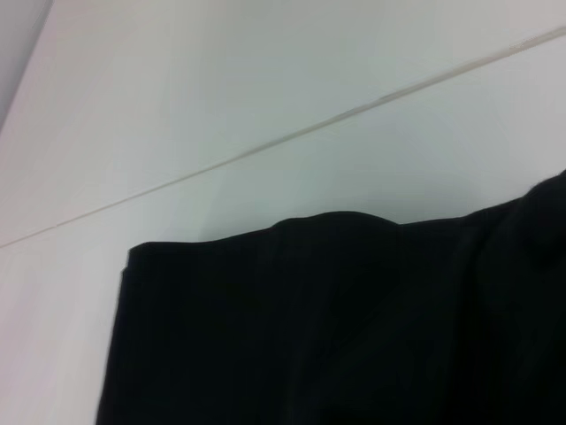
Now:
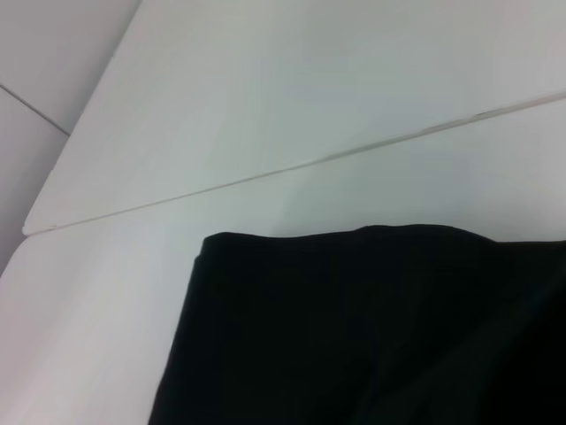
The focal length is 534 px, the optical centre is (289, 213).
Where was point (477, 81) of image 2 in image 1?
[378, 64]
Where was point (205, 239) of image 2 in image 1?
[130, 251]
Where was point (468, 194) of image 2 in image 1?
[377, 177]
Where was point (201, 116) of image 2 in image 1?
[122, 121]
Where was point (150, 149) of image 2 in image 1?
[75, 159]
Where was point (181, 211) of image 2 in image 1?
[111, 221]
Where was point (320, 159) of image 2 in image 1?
[241, 155]
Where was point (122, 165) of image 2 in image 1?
[48, 179]
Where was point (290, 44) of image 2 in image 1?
[202, 39]
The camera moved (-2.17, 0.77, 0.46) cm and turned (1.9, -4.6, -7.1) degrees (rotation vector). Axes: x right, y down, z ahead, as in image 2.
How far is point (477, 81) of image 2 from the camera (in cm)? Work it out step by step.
Match in image 1: (378, 64)
Lens distortion: small
Without the rotation = (378, 64) rotated by (-1.9, 4.6, 7.1) degrees = (439, 95)
Disparity in x = 439 - 477 = -38 px
Pixels from centre = 439 - 289 = 150 px
Depth = (focal length * move right - pixels from centre * move ahead) / disparity = (534 * (-2.17) - 150 * 0.46) / (-38) = (-1158.78 - 69) / (-38) = -1227.78 / (-38) = 32.3 cm
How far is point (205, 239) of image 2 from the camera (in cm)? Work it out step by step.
Match in image 1: (130, 251)
Lens distortion: small
Without the rotation = (130, 251) rotated by (-1.9, 4.6, 7.1) degrees = (171, 251)
Disparity in x = 171 - 205 = -34 px
Pixels from centre = 171 - 289 = -118 px
Depth = (focal length * move right - pixels from centre * move ahead) / disparity = (534 * (-2.17) - (-118) * 0.46) / (-34) = (-1158.78 - (-54.28)) / (-34) = -1104.5 / (-34) = 32.5 cm
